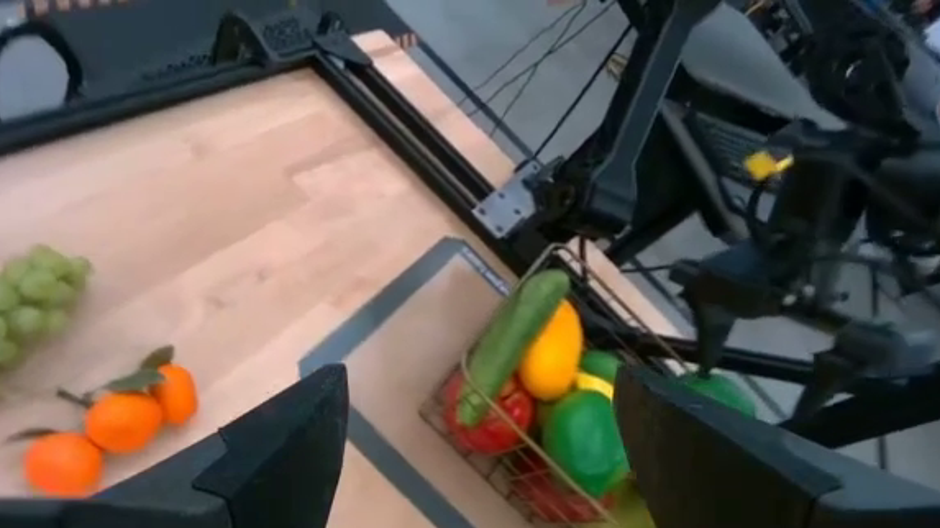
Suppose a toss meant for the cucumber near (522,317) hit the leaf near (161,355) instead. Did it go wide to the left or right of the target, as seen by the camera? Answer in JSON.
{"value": "left"}

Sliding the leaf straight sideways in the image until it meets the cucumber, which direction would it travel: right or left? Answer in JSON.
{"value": "right"}

